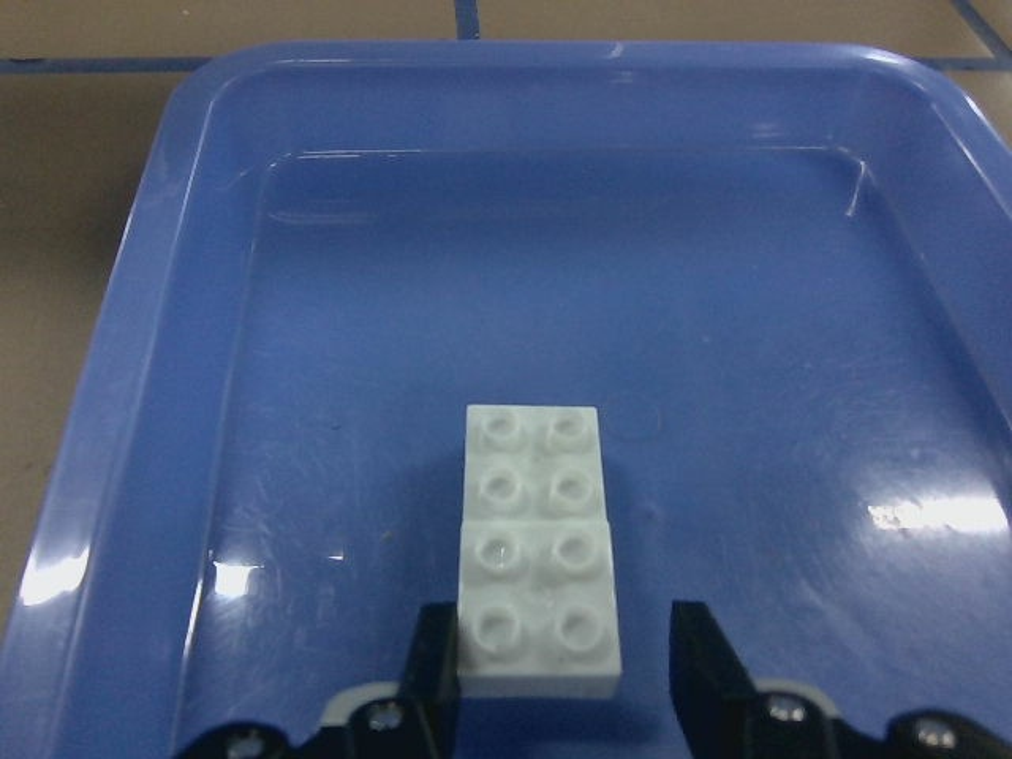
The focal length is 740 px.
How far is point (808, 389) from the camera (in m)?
0.212
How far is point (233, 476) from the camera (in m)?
0.187
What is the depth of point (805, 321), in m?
0.227
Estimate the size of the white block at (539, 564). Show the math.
Actual span ≈ 6.5 cm
Edge pixels: (539, 407), (539, 696)
Span in the image = 696 - 407 = 289 px
